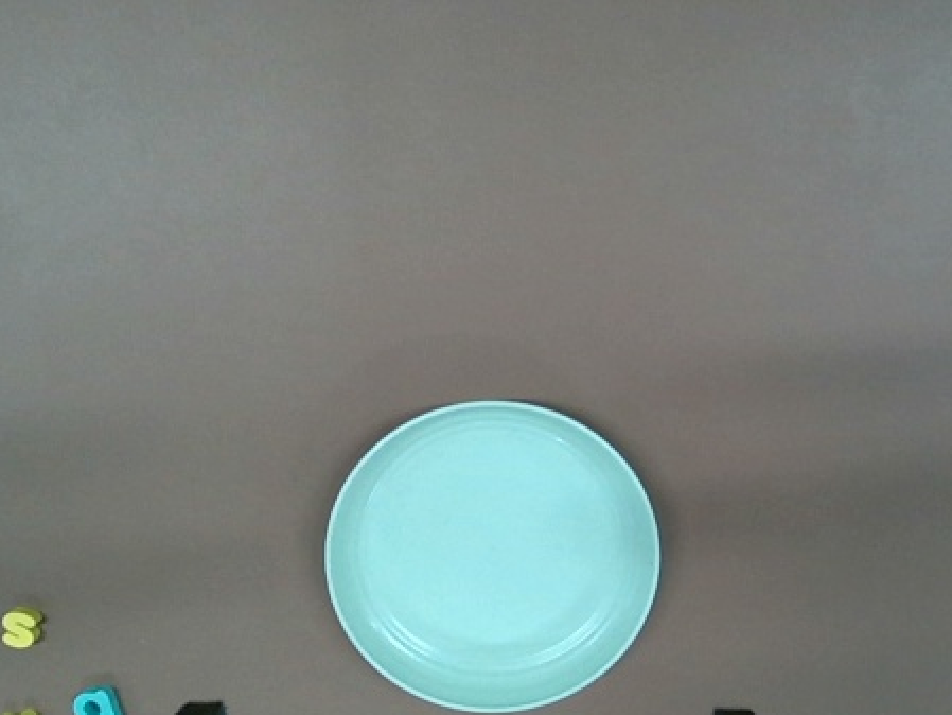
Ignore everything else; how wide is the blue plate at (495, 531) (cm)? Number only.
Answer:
19.9
